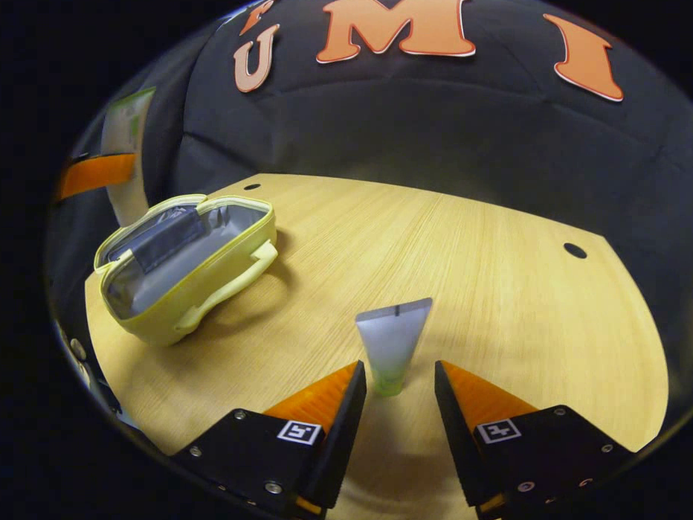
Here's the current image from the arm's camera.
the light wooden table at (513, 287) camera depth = 0.249m
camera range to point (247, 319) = 0.254m
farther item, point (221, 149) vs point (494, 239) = Point (221, 149)
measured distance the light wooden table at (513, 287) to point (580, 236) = 0.303m
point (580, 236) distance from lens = 0.322m
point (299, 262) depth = 0.333m
